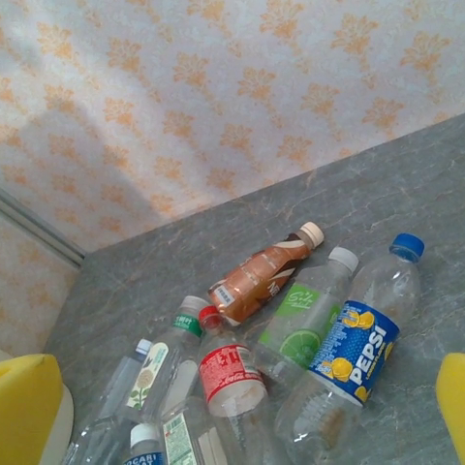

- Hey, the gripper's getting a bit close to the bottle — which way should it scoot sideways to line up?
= right
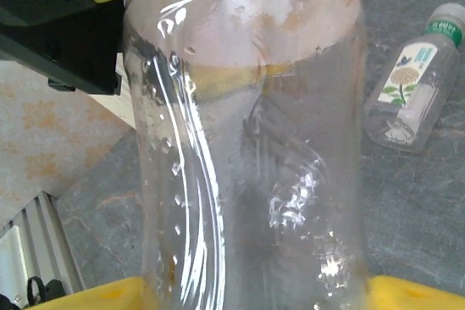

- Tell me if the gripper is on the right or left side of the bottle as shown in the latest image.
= left
